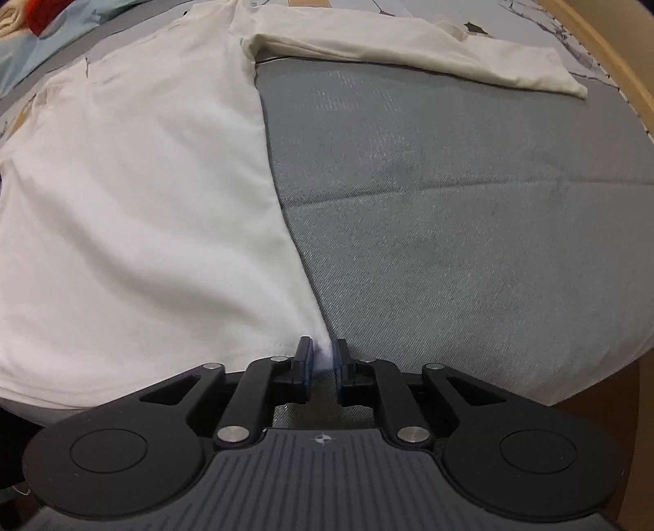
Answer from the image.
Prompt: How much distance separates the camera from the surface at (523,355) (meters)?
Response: 0.181m

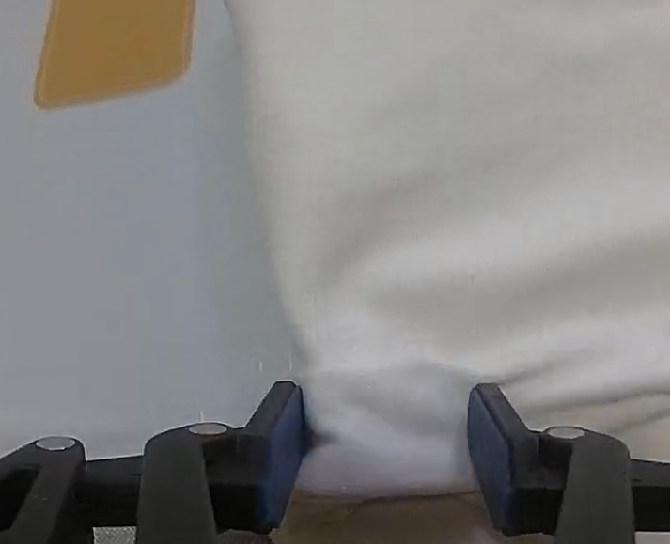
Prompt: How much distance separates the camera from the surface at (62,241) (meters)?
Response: 0.210m

